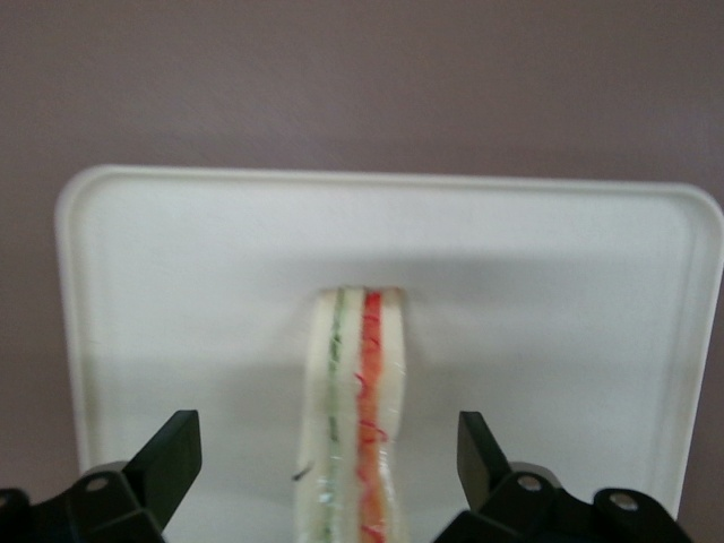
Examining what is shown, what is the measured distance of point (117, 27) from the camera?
24.0cm

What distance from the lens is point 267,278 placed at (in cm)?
26.3

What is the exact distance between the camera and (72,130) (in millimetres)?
249

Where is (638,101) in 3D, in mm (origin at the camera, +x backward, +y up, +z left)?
(-248, 100, -156)

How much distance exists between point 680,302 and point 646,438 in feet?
0.301

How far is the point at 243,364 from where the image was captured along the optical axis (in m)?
0.273

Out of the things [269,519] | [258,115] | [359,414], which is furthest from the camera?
[269,519]

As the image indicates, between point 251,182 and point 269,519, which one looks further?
point 269,519

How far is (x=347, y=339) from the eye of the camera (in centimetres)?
23.3

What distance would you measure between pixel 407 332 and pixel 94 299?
191 mm

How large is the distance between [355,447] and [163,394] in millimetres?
135

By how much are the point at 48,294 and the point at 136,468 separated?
0.676 feet

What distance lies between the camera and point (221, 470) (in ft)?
0.936

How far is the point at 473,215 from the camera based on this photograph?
0.845 ft

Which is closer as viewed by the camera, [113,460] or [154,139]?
[154,139]

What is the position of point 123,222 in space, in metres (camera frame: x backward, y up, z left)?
(-0.257, 0.032, 0.142)

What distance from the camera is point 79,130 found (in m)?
0.249

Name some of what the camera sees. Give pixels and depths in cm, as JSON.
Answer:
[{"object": "sandwich", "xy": [356, 419], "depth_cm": 22.1}, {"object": "cream tray", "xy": [192, 295], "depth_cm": 26.5}]
